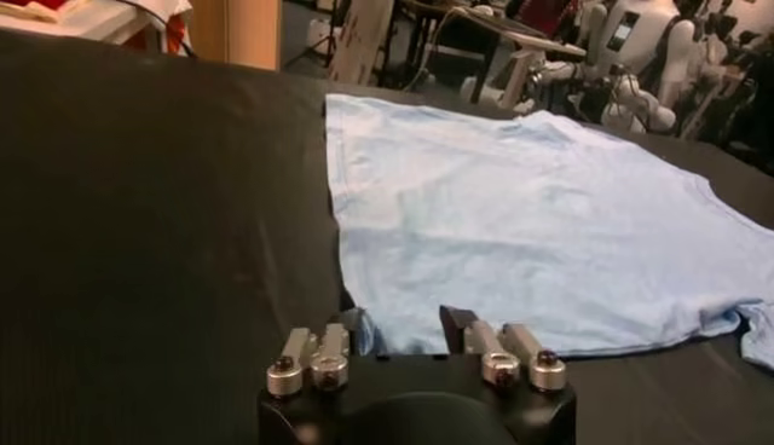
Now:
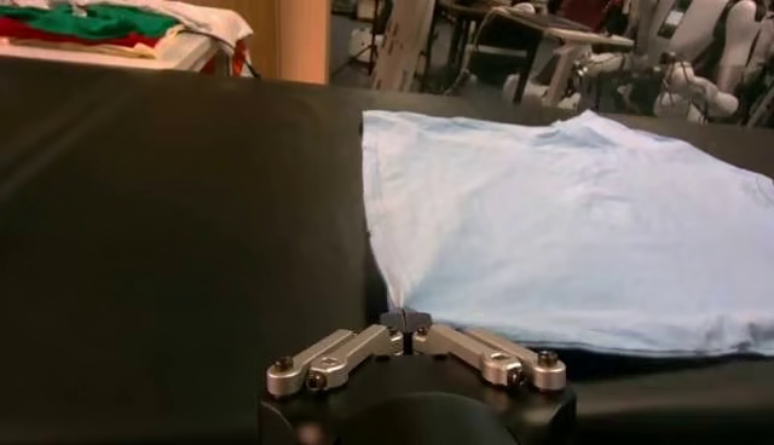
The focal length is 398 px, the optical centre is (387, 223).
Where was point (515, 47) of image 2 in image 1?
[473, 50]
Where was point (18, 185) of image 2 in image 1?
out of view
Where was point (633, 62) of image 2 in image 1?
[584, 71]
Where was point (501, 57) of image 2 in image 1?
[459, 59]
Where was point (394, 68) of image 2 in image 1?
[352, 61]
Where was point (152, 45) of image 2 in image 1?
[55, 7]
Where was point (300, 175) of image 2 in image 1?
[219, 172]
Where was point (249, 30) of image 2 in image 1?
[188, 6]
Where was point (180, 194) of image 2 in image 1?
[54, 190]
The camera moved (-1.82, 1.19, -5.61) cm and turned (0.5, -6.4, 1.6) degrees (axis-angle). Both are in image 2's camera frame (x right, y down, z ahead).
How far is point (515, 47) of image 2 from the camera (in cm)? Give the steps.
Same point in image 1: (473, 50)
Lens distortion: small
Corrected for the turn = (473, 50) rotated by (-0.5, 6.4, -1.6) degrees = (515, 46)
Shift in y = 46 − 47 = -1 px, too small to triangulate
Depth by eye ≈ 380.9 cm
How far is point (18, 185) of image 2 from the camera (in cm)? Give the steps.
Same point in image 1: out of view, so can't triangulate
Depth by eye ≈ 35.1 cm
